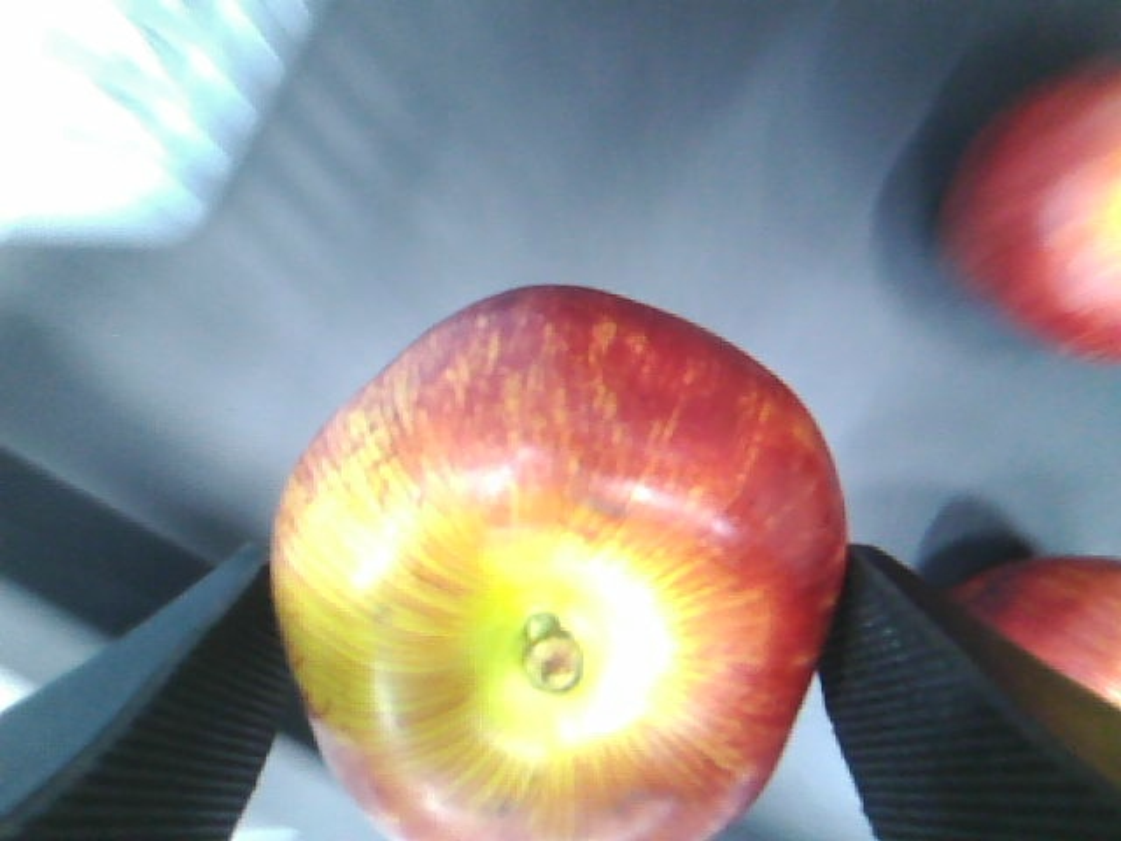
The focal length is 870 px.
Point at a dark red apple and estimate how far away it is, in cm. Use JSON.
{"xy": [557, 544], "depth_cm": 9.5}
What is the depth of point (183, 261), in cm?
29.4
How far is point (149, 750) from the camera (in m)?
0.082
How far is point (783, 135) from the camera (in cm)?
29.3
